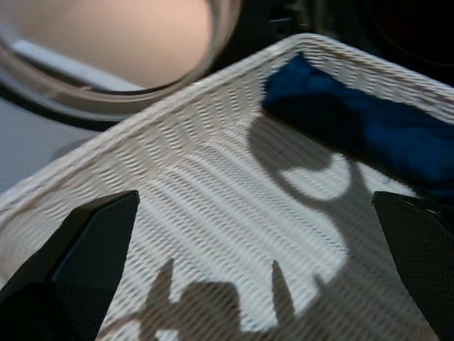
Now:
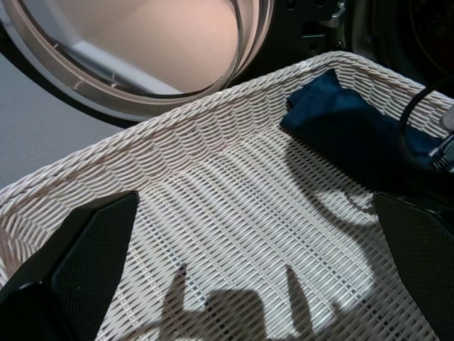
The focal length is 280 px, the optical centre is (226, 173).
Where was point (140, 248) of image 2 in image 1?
[139, 250]
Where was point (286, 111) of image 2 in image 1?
[264, 96]
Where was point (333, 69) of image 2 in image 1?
[302, 52]
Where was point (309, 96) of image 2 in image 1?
[283, 80]
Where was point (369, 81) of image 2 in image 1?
[337, 60]
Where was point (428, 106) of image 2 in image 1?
[392, 79]
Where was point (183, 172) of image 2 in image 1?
[171, 167]
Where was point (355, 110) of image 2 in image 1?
[327, 89]
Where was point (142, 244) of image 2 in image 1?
[142, 245]
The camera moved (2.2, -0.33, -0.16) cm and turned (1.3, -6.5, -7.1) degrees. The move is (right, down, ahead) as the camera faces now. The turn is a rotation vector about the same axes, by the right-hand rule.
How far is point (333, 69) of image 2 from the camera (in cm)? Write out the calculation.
Match in image 1: (302, 52)
Lens distortion: small
Without the rotation = (302, 52) rotated by (-1.3, 6.5, 7.1) degrees = (351, 67)
Disparity in x = 351 − 333 = 18 px
Pixels from centre = 351 − 226 = 125 px
Depth = (focal length × move right − pixels from centre × move ahead) / disparity = (280 × 2.2 − 125 × (-0.16)) / 18 = (616 − (-20)) / 18 = 636 / 18 = 35.3 cm
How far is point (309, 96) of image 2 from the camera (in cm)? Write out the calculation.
Match in image 1: (283, 80)
Lens distortion: small
Without the rotation = (283, 80) rotated by (-1.3, 6.5, 7.1) degrees = (328, 94)
Disparity in x = 328 − 309 = 19 px
Pixels from centre = 328 − 226 = 102 px
Depth = (focal length × move right − pixels from centre × move ahead) / disparity = (280 × 2.2 − 102 × (-0.16)) / 19 = (616 − (-16.32)) / 19 = 632.32 / 19 = 33.3 cm
